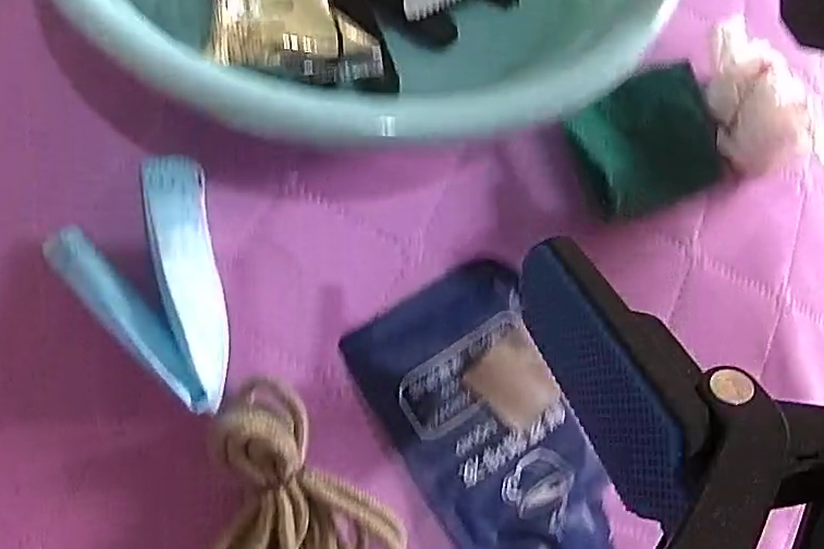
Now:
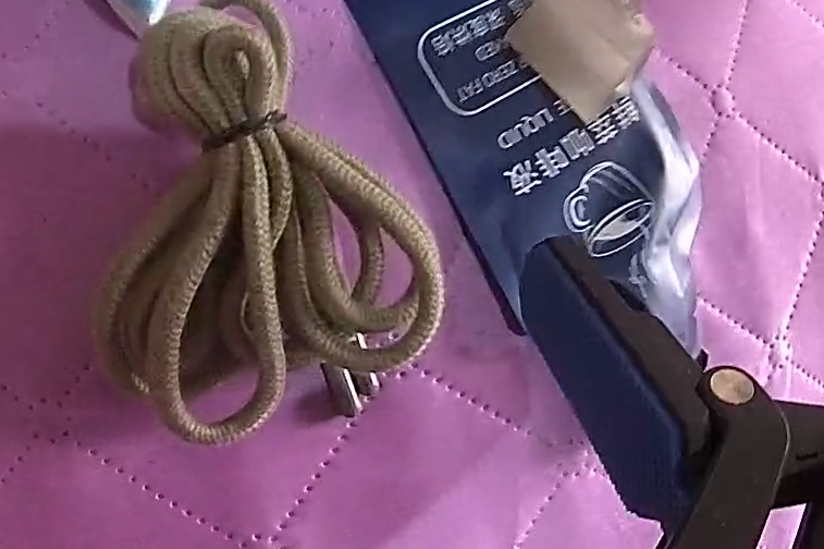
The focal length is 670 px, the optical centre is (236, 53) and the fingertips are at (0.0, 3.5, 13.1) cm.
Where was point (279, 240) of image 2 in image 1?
[302, 542]
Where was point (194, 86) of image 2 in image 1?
[243, 466]
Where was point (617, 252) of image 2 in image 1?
[541, 511]
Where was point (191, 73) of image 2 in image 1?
[240, 459]
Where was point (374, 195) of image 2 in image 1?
[359, 514]
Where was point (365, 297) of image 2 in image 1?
out of view
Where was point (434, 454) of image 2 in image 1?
out of view
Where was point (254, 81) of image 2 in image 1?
[282, 463]
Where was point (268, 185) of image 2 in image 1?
[293, 515]
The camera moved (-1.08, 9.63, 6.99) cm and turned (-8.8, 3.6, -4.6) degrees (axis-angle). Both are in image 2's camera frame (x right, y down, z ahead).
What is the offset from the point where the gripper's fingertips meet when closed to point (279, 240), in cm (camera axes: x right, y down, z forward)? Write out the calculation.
Match in image 1: (302, 542)
Lens distortion: too large to triangulate
Depth ~ 13.5 cm
Right of the camera = (x - centre x) * depth / focal length = (279 - 236) * 13.5 / 670 = 0.9 cm
Down from the camera = (y - centre y) * depth / focal length = (240 - 53) * 13.5 / 670 = 3.8 cm
From the fingertips = (right, down, depth) - fingertips = (0.9, 3.8, 13.5) - (0.0, 3.5, 13.1) = (0.9, 0.3, 0.4) cm
Would the fingertips close on that exact spot? yes
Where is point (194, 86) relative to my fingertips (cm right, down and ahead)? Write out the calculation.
Match in image 1: (243, 466)
Lens distortion: too large to triangulate
Depth ~ 13.8 cm
Right of the camera = (x - centre x) * depth / focal length = (194 - 236) * 13.8 / 670 = -0.9 cm
Down from the camera = (y - centre y) * depth / focal length = (86 - 53) * 13.8 / 670 = 0.7 cm
From the fingertips = (right, down, depth) - fingertips = (-0.9, 0.7, 13.8) - (0.0, 3.5, 13.1) = (-0.9, -2.8, 0.7) cm
Would the fingertips close on that exact spot? no
